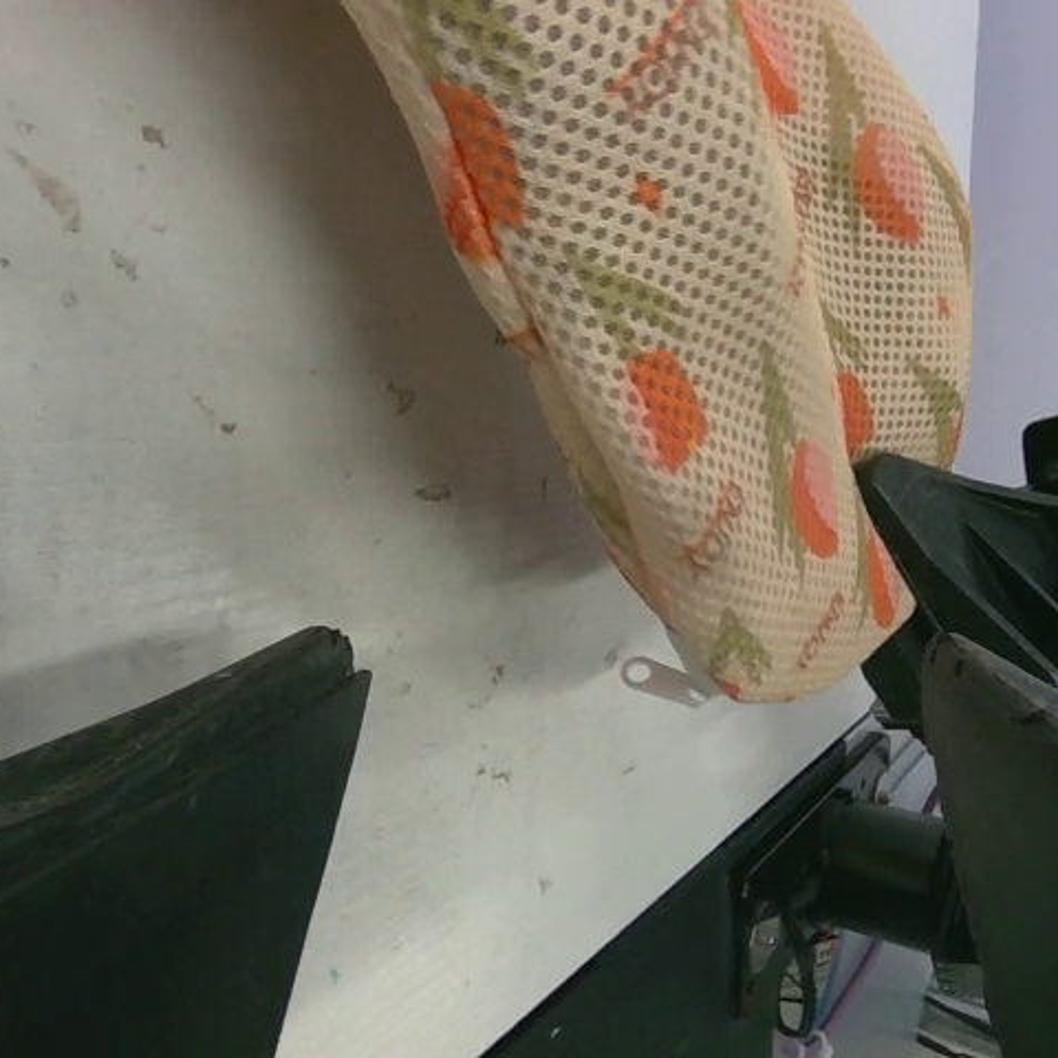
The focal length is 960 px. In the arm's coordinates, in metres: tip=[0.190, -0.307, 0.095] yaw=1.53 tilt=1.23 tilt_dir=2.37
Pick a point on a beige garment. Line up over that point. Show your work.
Beige garment: pixel (695, 186)
Where the gripper would land: (276, 603)
Offset right in the picture ≈ 0.015 m
Offset up in the picture ≈ 0.074 m
Picture right, in the arm's axes = (cos(yaw), sin(yaw)) = (cos(1.53), sin(1.53)) = (0.041, 0.999)
Picture up, in the arm's axes = (-sin(yaw), cos(yaw)) = (-0.999, 0.041)
Move = offset right × picture right + offset up × picture up = 0.015 × (0.041, 0.999) + 0.074 × (-0.999, 0.041) = (-0.073, 0.018) m
Goal = tip + move = (0.190, -0.307) + (-0.073, 0.018) = (0.117, -0.289) m
Distance to move = √((-0.073)² + 0.018²) = 0.075 m
Lined up to begin with (within 0.02 m)? 0.075 ≥ 0.02, so no
